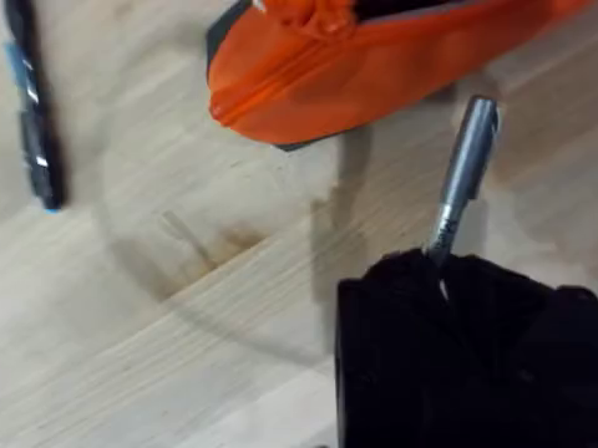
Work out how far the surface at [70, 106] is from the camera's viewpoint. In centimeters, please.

It's roughly 26.3 cm from the lens.

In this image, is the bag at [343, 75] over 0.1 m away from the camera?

yes

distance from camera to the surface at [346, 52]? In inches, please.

Its depth is about 6.5 in.

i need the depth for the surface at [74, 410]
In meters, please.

Roughly 0.315 m.

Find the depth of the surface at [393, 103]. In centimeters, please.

Somewhere near 21.2 cm.

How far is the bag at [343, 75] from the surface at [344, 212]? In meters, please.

Roughly 0.110 m in a straight line.

